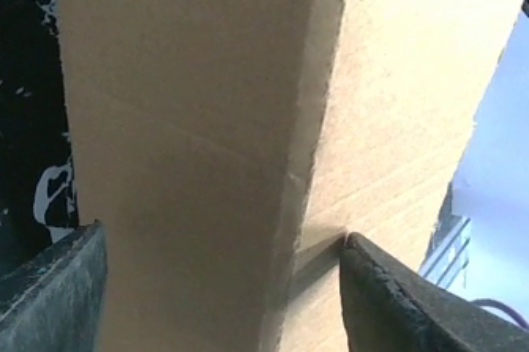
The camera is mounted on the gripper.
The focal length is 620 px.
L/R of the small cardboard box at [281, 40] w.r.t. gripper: right
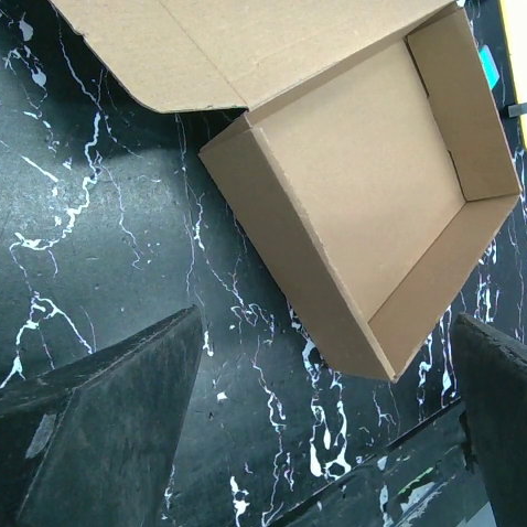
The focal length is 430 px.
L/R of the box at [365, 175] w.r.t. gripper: right
